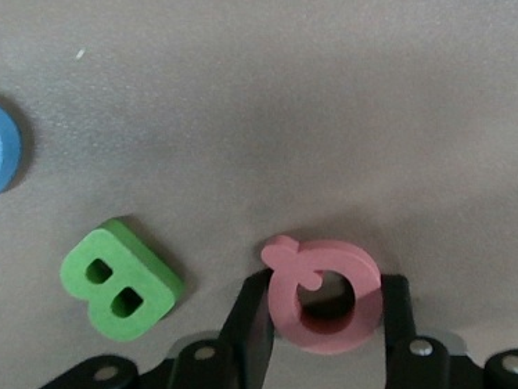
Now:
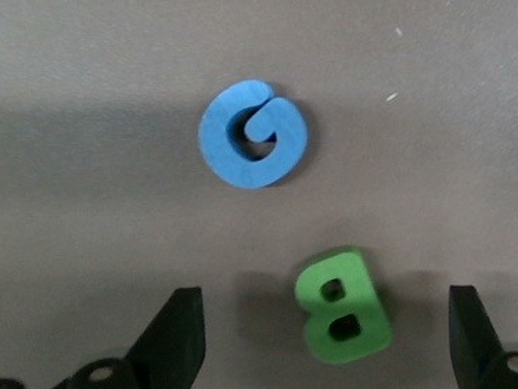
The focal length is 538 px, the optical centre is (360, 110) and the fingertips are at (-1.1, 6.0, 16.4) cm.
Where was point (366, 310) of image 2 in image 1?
[139, 279]
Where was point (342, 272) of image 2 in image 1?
[99, 250]
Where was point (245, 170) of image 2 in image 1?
out of view
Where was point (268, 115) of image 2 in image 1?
out of view
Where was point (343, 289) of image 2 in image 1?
[108, 267]
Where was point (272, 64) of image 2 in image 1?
out of view
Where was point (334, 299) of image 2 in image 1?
[103, 279]
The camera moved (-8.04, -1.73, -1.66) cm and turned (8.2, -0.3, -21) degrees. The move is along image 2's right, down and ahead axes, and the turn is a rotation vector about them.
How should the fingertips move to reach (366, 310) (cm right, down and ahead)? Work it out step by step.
In image 1: (139, 279)
Lens distortion: small
With the camera's turn undone = (139, 279) rotated by (-8.2, 0.3, 21) degrees = (70, 269)
Parallax in x = 70 - 366 = -296 px
Pixels from centre = 70 - 360 = -290 px
Depth = (focal length · move right - pixels from centre · move ahead) / parallax = (538 · (-8.04) - (-290) · (-1.66)) / (-296) = (-4325.52 - 481.4) / (-296) = -4806.92 / (-296) = 16.2 cm
Right of the camera = (x - centre x) · depth / focal length = (366 - 360) · 16.2 / 538 = 0.2 cm
Down from the camera = (y - centre y) · depth / focal length = (310 - 110) · 16.2 / 538 = 6.0 cm
From the fingertips = (right, down, depth) - fingertips = (0.2, 6.0, 16.2) - (-1.1, 6.0, 16.4) = (1.3, 0.0, -0.2) cm
Between the fingers? yes
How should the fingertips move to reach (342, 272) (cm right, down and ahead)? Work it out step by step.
In image 1: (99, 250)
Lens distortion: small
With the camera's turn undone = (99, 250) rotated by (-8.2, 0.3, 21) degrees = (45, 225)
Parallax in x = 45 - 342 = -297 px
Pixels from centre = 45 - 360 = -315 px
Depth = (focal length · move right - pixels from centre · move ahead) / parallax = (538 · (-8.04) - (-315) · (-1.66)) / (-297) = (-4325.52 - 522.9) / (-297) = -4848.42 / (-297) = 16.3 cm
Right of the camera = (x - centre x) · depth / focal length = (342 - 360) · 16.3 / 538 = -0.5 cm
Down from the camera = (y - centre y) · depth / focal length = (272 - 110) · 16.3 / 538 = 4.9 cm
From the fingertips = (right, down, depth) - fingertips = (-0.5, 4.9, 16.3) - (-1.1, 6.0, 16.4) = (0.6, -1.1, -0.1) cm
Between the fingers? maybe
